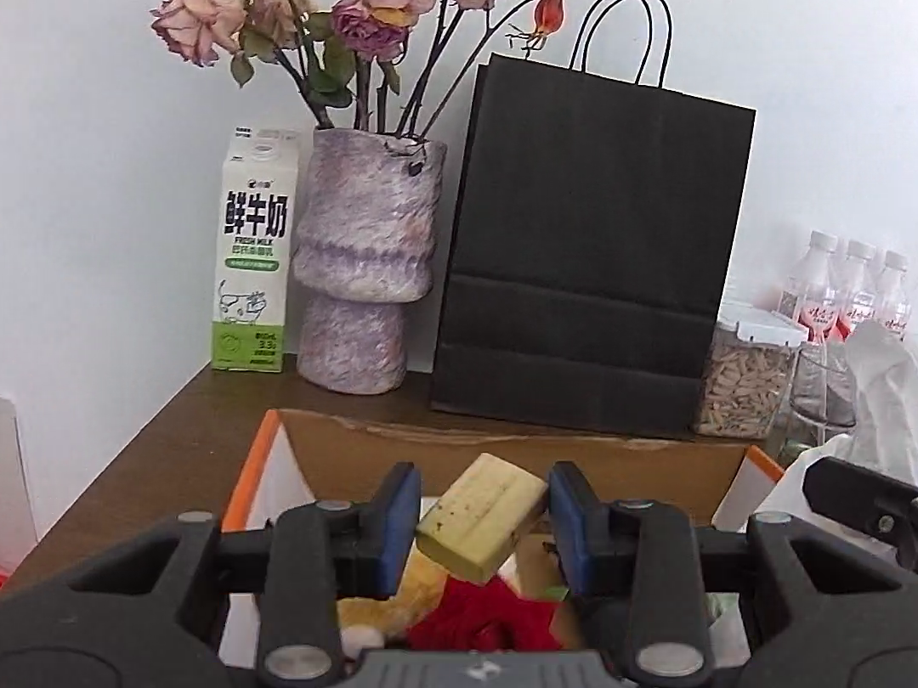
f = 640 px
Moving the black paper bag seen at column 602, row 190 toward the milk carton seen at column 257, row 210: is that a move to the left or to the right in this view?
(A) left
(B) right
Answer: (A) left
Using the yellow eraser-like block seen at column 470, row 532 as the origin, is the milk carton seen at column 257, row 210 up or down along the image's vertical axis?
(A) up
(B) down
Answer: (A) up
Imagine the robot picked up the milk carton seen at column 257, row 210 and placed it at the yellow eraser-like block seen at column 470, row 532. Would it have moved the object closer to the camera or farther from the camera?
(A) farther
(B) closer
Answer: (B) closer
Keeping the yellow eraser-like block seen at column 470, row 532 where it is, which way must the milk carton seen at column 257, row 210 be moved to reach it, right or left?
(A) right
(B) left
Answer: (A) right
